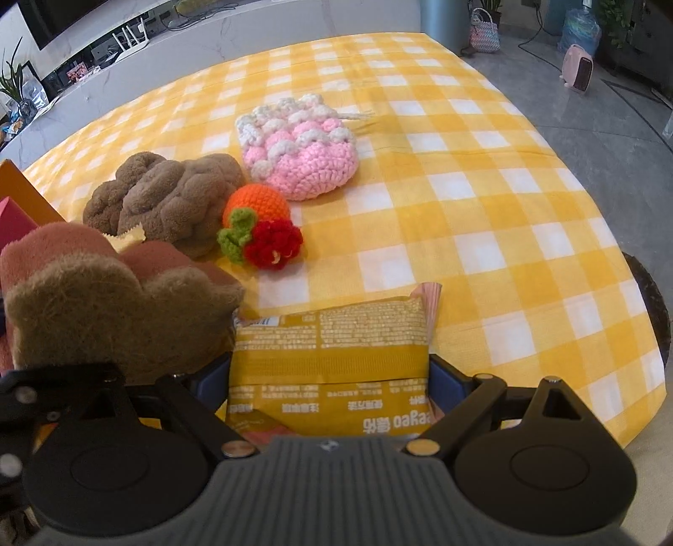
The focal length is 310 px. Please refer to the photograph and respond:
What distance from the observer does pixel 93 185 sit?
273 mm

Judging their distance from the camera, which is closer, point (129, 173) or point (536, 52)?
point (129, 173)

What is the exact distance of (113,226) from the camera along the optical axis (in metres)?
0.181

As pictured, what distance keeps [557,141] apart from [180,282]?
3.889ft

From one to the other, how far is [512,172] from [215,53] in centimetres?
156.9

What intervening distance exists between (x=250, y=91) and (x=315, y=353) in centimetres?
32.7

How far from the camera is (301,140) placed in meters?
0.197

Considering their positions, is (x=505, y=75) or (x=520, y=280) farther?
(x=505, y=75)

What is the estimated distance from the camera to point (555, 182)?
0.658 ft

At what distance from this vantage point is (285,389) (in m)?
0.106

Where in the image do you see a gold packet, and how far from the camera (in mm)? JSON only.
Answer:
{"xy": [332, 348], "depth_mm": 113}

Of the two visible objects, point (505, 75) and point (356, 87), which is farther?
point (505, 75)

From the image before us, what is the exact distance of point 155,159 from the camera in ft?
0.691

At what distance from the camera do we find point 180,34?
1005 millimetres

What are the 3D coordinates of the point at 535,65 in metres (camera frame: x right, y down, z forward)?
(1.080, -1.159, 1.100)

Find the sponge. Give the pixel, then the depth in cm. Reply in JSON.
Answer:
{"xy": [105, 303], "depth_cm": 8.6}

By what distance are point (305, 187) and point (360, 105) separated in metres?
0.129

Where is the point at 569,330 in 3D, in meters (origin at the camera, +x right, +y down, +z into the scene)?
(0.144, 0.029, 0.150)

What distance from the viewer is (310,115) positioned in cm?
21.0
